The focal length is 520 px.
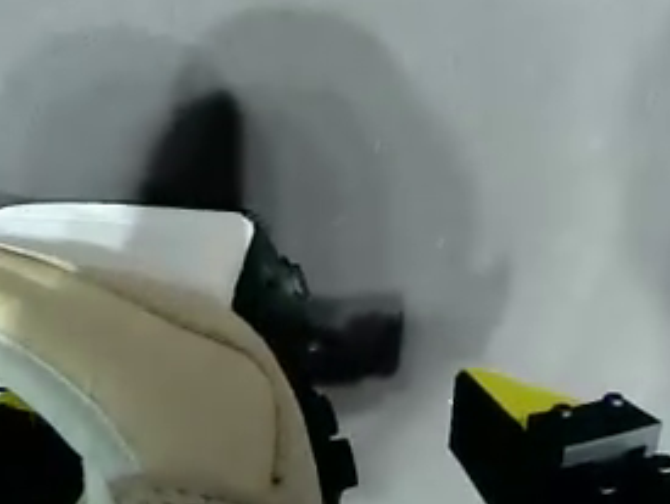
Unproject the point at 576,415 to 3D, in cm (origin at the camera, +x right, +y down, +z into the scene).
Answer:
(4.1, 2.9, 7.9)

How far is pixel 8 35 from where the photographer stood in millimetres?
117

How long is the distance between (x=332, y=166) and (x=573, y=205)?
8.7cm

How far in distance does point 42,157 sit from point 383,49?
104 millimetres

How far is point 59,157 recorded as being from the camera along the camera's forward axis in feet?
0.422

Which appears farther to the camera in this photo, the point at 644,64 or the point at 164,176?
the point at 644,64

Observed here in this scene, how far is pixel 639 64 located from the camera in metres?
0.161

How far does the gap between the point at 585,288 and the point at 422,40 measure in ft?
0.350

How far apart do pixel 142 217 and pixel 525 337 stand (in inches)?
5.17

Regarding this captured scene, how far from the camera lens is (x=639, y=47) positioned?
0.525 ft

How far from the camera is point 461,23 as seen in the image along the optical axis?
144mm

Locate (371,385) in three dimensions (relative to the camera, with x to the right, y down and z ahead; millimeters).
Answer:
(12, 43, 163)

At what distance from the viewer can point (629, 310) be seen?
0.599ft

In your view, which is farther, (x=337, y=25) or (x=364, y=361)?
(x=364, y=361)

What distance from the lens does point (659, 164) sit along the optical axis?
0.172m

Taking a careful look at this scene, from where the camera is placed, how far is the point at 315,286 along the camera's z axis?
15.2 centimetres

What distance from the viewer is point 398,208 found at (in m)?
0.152

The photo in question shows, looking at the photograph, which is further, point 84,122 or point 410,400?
point 410,400

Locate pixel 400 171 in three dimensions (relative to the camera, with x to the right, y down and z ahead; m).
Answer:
(0.019, -0.023, 0.150)

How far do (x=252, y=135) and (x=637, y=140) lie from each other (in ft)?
0.461

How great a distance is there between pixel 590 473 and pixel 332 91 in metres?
0.116
